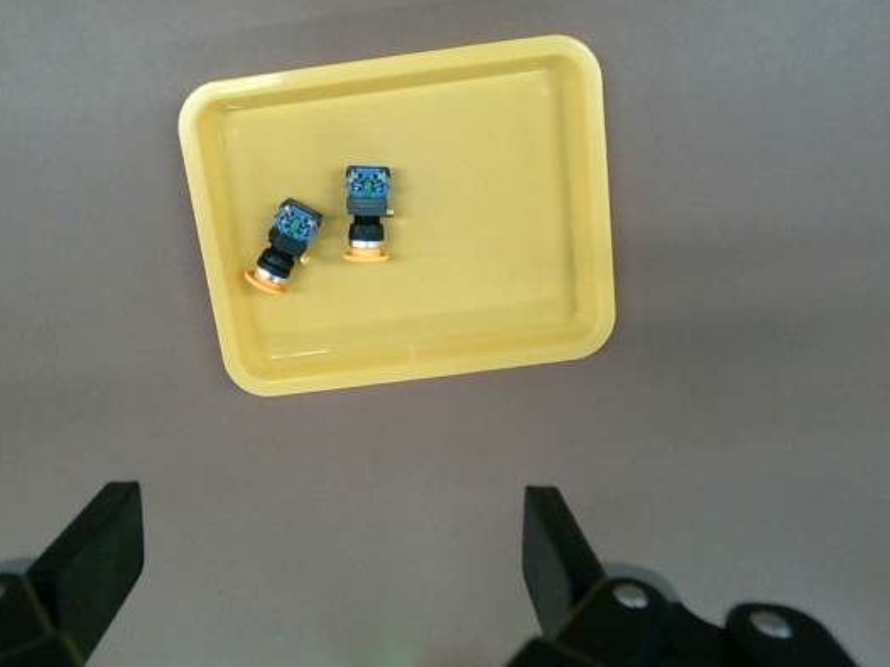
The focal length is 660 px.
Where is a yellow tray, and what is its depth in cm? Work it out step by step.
Position in the image: (397, 68)
Endpoints: (200, 243), (608, 192)
Apparent size = sqrt((608 - 200)^2 + (243 - 192)^2) = 411 px
Physical size: about 33.4 cm
Distance from the camera = focal length * physical size / apparent size = 660 * 33.4 / 411 = 53.6 cm
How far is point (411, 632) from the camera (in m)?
0.65
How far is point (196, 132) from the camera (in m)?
0.52
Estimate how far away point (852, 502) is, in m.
0.61
